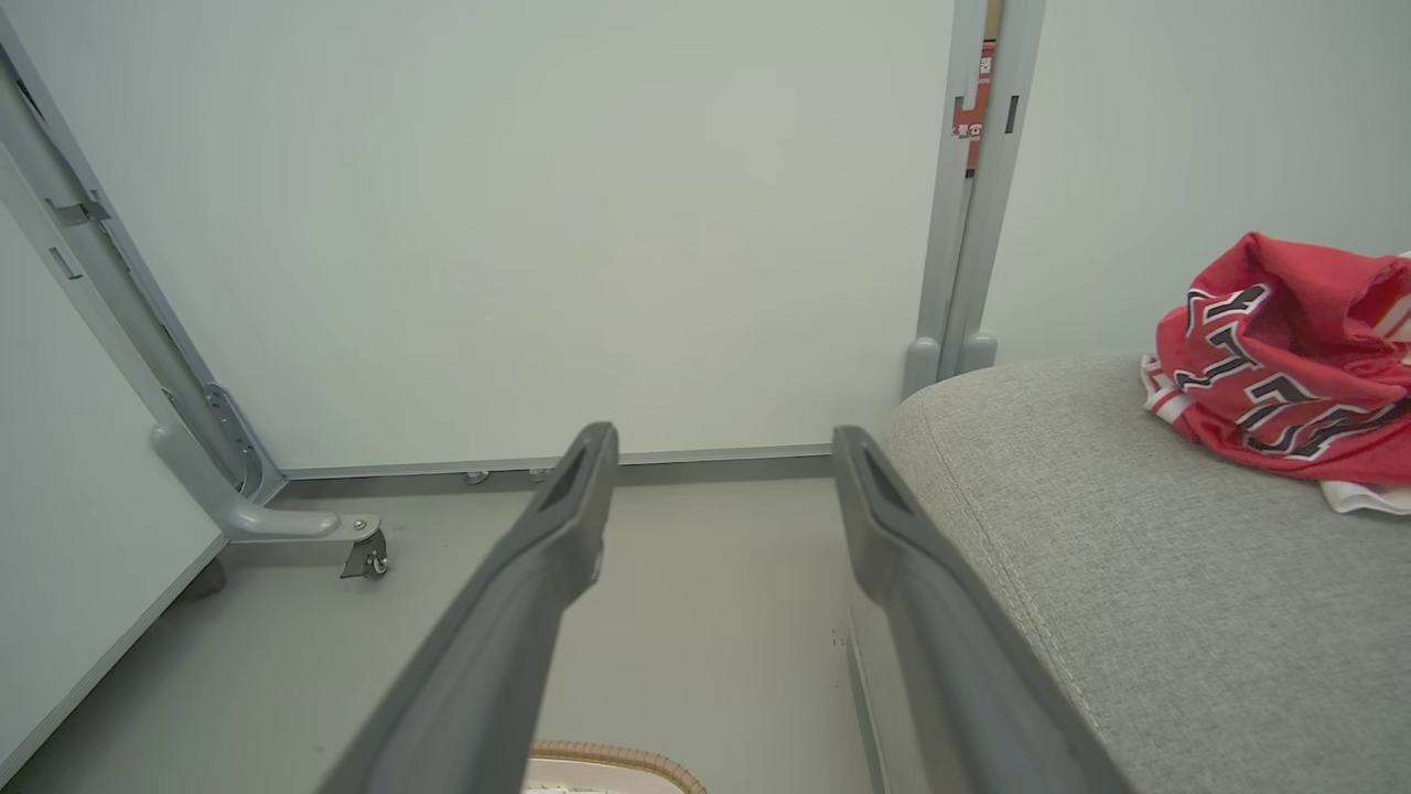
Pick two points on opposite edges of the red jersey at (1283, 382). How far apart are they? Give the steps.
Physical size ≈ 10.4 cm
Edges: (1269, 469), (1306, 244)
Size in the image = sqrt((1306 - 1269)^2 + (469 - 244)^2) = 228 px
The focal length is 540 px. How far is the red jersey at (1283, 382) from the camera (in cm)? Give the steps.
Distance from the camera = focal length * physical size / size in the image = 540 * 10.4 / 228 = 24.6 cm
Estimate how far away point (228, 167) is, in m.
0.555
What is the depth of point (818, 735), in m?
0.486
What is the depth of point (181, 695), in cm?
56.9
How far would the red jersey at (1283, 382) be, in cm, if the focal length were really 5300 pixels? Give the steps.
Distance from the camera = focal length * physical size / size in the image = 5300 * 10.4 / 228 = 241.8 cm
